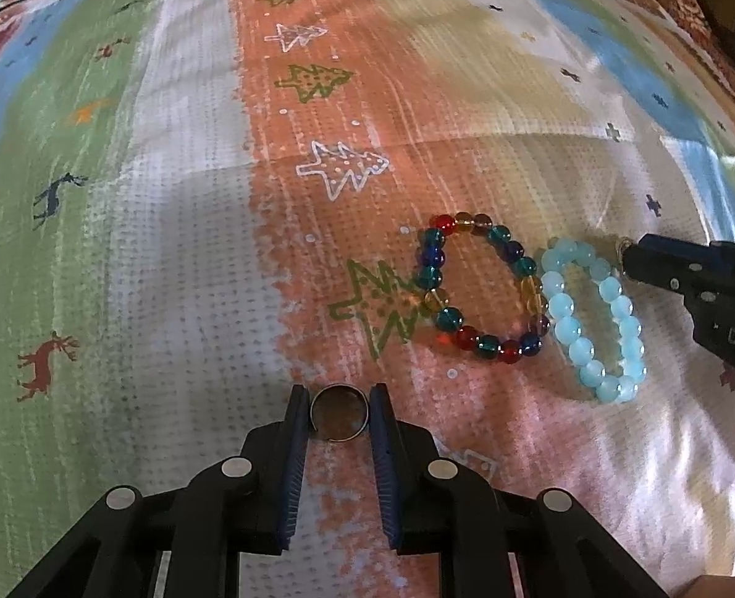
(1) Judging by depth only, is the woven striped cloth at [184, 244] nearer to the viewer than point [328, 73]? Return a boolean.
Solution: true
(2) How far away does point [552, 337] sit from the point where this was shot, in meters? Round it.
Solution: I'd say 0.14 m.
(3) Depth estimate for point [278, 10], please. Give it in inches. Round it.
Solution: Roughly 9 in.
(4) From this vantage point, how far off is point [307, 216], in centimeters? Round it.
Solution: I'd say 15 cm.
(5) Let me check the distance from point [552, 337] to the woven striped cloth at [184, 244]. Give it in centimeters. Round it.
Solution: Around 15 cm, point to point.
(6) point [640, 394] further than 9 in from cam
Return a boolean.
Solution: false
